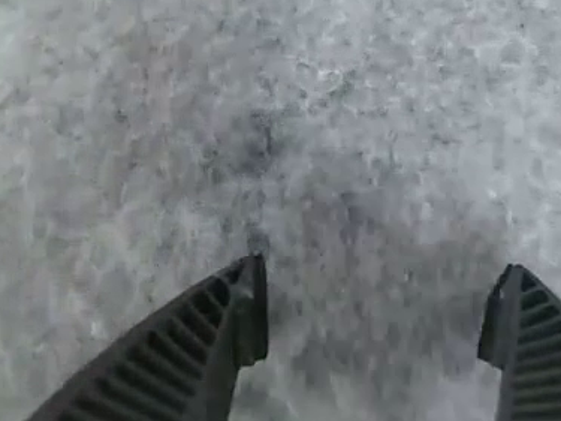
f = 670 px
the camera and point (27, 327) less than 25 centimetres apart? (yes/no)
yes

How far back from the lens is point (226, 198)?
13.5 centimetres

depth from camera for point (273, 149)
13.5 centimetres

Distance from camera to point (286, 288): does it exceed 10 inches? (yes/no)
no

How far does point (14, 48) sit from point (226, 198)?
5.6 centimetres

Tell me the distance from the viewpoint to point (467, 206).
13.0 centimetres

